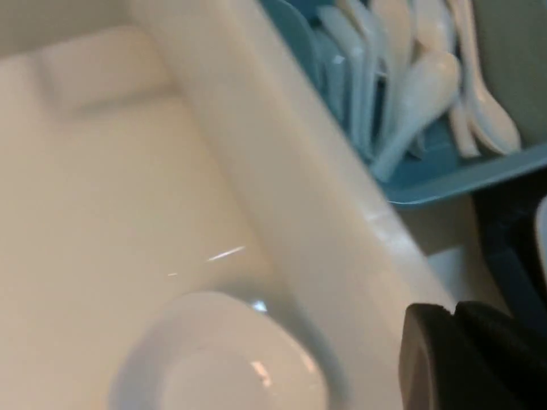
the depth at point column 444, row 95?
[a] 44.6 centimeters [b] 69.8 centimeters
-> [a] 44.6 centimeters
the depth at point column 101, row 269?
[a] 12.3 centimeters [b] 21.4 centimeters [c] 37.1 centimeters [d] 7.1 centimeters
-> [c] 37.1 centimeters
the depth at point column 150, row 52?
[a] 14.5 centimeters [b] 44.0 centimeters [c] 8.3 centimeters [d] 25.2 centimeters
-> [b] 44.0 centimeters
